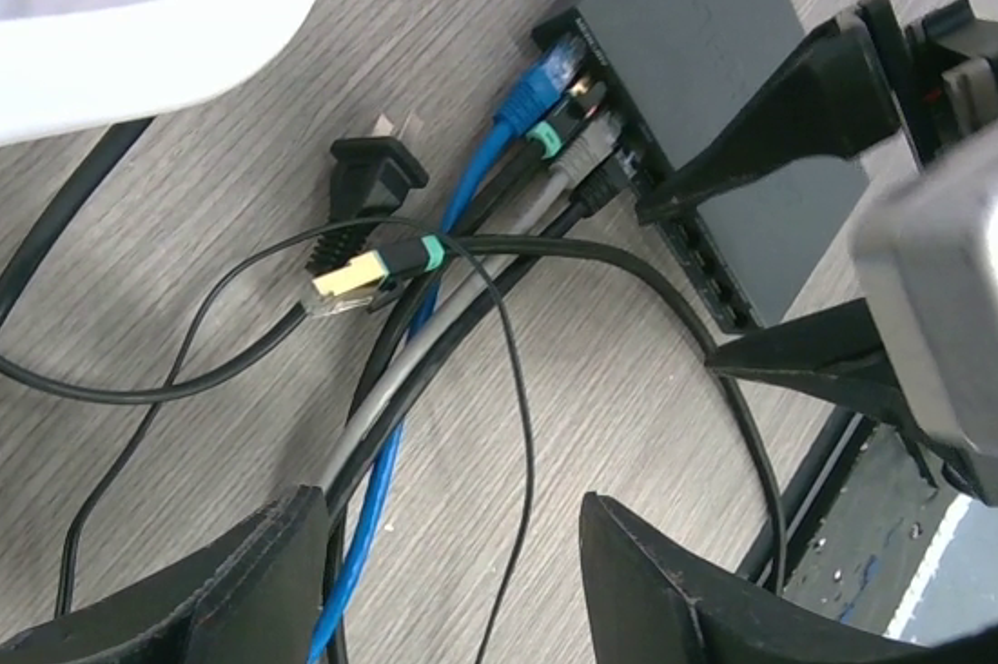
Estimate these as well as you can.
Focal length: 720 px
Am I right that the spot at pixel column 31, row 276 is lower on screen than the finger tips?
no

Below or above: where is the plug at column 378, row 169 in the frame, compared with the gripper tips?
above

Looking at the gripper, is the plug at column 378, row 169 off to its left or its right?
left

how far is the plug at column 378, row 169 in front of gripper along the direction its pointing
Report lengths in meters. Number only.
0.102

